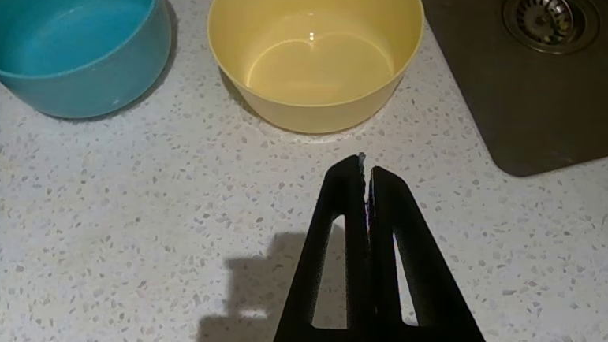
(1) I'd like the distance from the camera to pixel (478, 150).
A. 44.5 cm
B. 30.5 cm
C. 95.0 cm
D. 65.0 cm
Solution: B
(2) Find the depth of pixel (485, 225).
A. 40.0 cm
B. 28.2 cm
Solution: B
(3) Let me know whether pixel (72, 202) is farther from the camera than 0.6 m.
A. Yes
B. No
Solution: B
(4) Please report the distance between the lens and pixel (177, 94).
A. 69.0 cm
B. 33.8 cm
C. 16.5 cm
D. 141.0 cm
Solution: B
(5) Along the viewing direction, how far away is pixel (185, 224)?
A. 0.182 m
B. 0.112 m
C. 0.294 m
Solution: C
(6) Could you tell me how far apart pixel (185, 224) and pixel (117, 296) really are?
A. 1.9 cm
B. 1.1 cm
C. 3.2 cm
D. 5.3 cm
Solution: D
